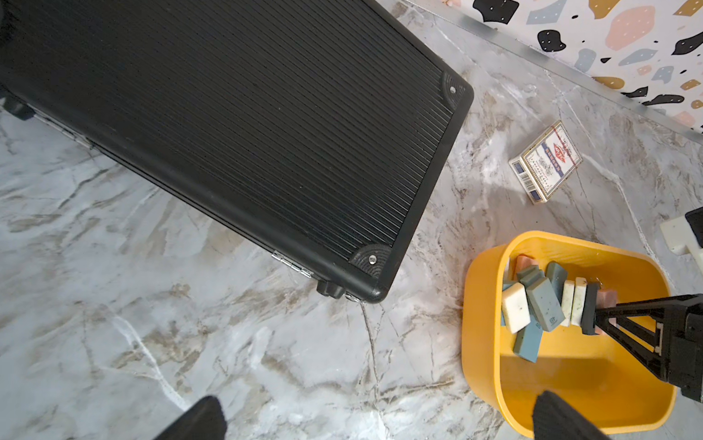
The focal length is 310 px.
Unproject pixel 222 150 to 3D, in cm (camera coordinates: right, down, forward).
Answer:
(-8.2, -4.1, 21.1)

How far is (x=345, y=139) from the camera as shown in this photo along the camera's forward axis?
9.19 inches

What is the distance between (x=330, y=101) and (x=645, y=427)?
40.5 centimetres

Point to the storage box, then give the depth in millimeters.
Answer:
(479, 343), 257 millimeters

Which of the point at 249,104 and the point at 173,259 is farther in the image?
the point at 173,259

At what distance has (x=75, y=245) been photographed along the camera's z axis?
23.3 cm

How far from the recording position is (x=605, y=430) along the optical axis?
0.256 meters

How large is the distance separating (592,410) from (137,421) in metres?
0.407

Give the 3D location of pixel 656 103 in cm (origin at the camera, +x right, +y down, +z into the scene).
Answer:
(49.9, -17.9, 47.2)

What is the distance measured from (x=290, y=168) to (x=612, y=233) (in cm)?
42.8

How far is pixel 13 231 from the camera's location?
226mm

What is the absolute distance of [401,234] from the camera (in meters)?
0.233

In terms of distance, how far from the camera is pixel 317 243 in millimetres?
214

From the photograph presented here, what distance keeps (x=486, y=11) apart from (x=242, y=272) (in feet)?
1.324

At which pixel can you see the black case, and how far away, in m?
(209, 102), 0.213 m

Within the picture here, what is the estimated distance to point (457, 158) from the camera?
333mm

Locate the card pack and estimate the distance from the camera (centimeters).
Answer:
[546,162], 34.7 centimeters

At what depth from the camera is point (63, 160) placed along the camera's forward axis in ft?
0.786

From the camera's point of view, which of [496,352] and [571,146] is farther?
[571,146]

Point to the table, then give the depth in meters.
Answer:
(181,329), 0.240 meters

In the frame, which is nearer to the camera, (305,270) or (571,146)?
(305,270)
